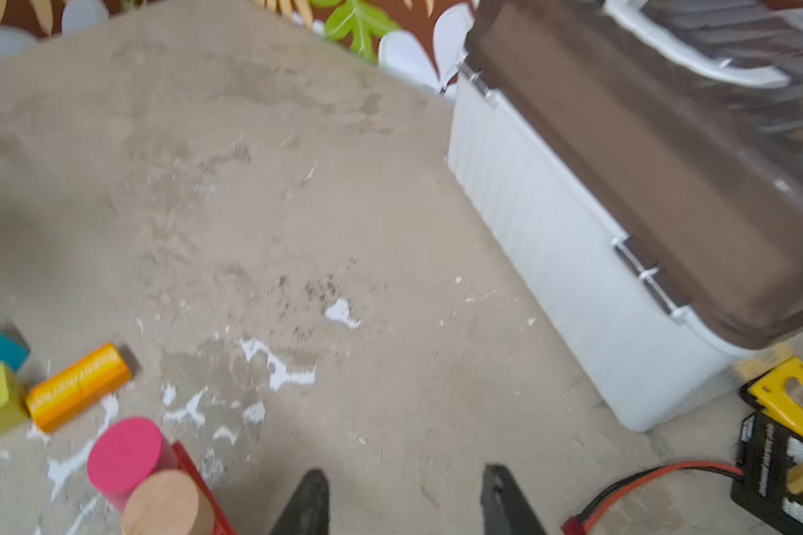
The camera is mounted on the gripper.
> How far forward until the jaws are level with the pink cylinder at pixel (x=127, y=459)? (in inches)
approximately 3.1 in
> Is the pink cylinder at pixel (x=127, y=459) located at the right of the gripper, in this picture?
no
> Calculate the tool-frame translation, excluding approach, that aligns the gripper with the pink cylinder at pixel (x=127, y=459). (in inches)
left 4.5 in, down 3.5 in
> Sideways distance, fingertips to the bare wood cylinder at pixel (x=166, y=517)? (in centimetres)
left 9.0 cm
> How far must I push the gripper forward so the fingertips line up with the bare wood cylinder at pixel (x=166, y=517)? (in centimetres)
approximately 5.7 cm
